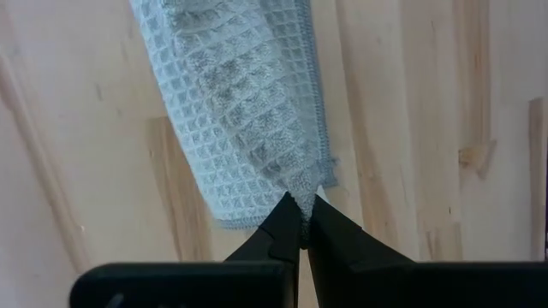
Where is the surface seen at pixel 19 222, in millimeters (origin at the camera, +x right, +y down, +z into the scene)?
(-137, 35, 146)

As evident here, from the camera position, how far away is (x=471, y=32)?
8.04 inches

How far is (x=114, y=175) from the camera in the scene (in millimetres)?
155

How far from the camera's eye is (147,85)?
6.00 inches

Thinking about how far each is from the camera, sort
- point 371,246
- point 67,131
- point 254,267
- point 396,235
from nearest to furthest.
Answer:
point 254,267, point 371,246, point 67,131, point 396,235

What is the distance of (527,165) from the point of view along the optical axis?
0.797 feet

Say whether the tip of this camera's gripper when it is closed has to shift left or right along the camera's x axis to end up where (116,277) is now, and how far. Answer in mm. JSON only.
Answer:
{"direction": "left", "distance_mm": 31}

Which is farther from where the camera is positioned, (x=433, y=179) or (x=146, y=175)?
(x=433, y=179)

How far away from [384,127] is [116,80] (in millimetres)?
172

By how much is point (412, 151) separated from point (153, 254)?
19.2cm

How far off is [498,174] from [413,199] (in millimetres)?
88

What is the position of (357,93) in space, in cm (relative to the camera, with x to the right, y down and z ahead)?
(5.5, -4.3, 18.7)

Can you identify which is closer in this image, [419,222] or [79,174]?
[79,174]

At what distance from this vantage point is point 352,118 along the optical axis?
0.19 meters

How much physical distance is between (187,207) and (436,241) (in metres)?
0.20

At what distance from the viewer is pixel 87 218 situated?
155 mm

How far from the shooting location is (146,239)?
0.17m

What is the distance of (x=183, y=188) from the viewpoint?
166 millimetres

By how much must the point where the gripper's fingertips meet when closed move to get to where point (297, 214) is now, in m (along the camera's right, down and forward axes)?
(-0.004, -0.001, -0.023)

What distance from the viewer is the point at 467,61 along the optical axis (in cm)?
20.7

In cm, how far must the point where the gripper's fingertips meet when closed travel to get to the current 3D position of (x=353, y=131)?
9.9

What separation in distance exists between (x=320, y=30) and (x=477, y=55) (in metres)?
0.13

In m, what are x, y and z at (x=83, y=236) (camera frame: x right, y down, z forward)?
(-0.109, 0.045, 0.156)

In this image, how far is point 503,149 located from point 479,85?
2.46 inches

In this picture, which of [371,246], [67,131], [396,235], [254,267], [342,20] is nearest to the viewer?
[254,267]

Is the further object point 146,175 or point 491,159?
point 491,159

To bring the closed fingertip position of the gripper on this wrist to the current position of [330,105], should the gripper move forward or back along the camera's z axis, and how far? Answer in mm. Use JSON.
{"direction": "forward", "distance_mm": 74}
